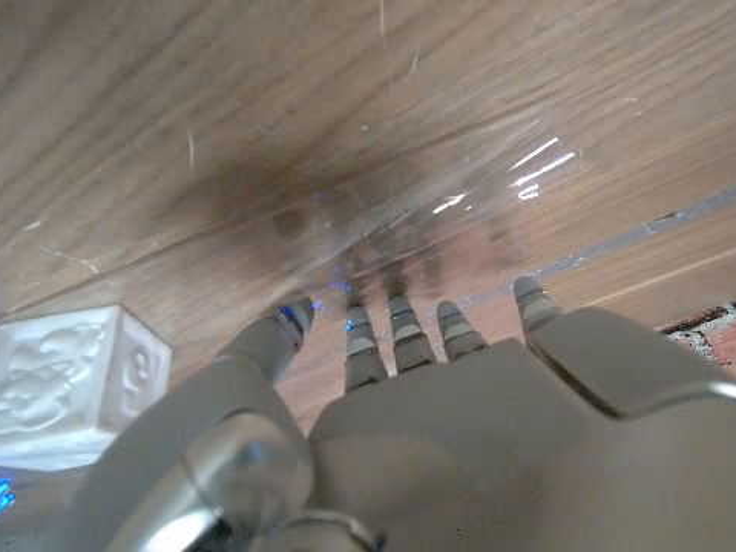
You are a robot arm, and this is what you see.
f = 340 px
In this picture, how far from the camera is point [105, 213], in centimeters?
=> 12.2
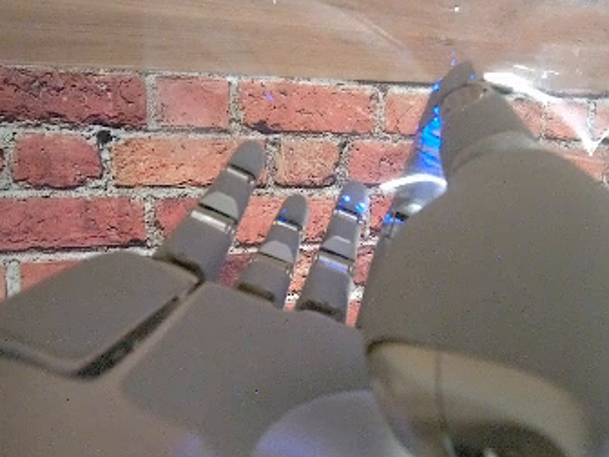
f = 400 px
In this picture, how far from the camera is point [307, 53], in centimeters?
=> 44.2
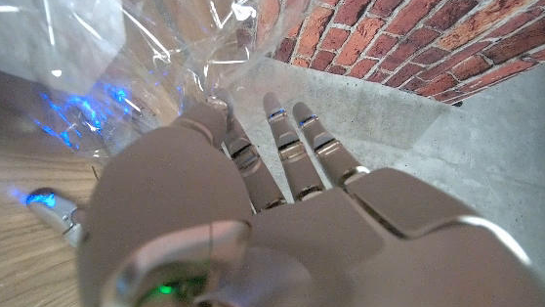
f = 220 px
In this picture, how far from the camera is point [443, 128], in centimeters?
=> 91.7
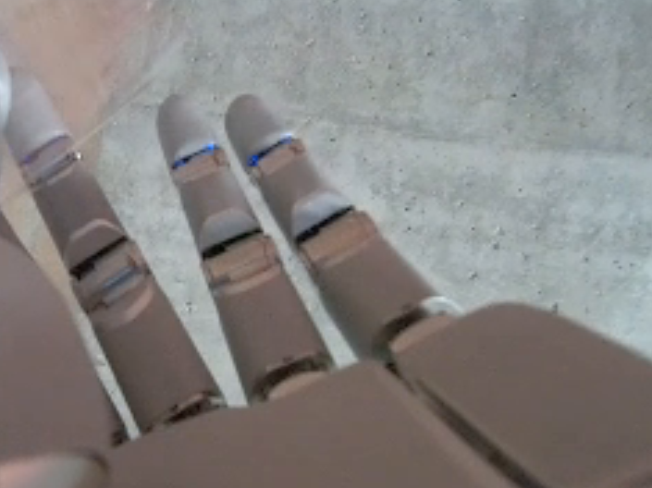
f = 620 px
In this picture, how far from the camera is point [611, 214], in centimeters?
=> 85.1
